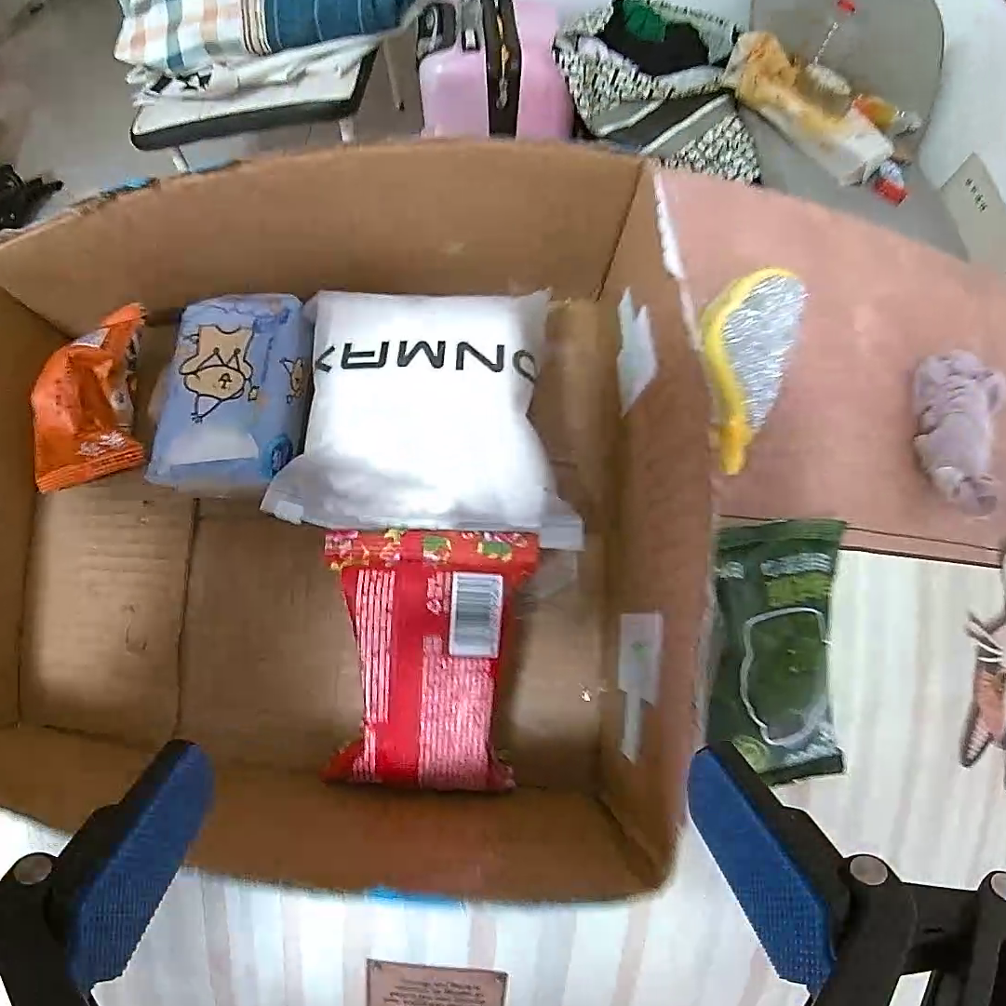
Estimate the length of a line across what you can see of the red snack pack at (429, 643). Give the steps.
True span ≈ 10.1 cm
Endpoints: (425, 789), (433, 531)
Span in the image = √((433 - 425)² + (789 - 531)²) = 258 px
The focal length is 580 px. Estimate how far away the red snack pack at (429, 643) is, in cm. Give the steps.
Depth = focal length · true span / span in the image = 580 · 10.1 / 258 = 22.7 cm
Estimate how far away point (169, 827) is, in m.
0.084
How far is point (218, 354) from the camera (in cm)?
24.5
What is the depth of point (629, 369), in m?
0.214
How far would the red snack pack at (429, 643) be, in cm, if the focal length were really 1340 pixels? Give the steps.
Depth = focal length · true span / span in the image = 1340 · 10.1 / 258 = 52.5 cm
